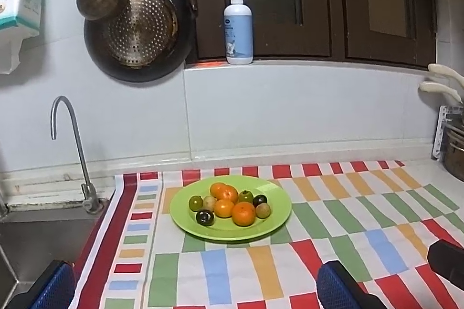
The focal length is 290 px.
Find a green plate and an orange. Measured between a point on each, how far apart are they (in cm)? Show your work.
Green plate: at (224, 229), depth ≈ 47.8 cm
Orange: at (242, 213), depth ≈ 47.2 cm
Gap across the image ≈ 3.9 cm
Depth gap = 47.8 − 47.2 = 0.6 cm
Straight-line distance = √(gap across the image² + depth gap²) = √(3.9² + 0.6²) = 3.9 cm
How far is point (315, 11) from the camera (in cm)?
58.1
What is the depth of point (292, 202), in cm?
54.1
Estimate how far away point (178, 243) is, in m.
0.462
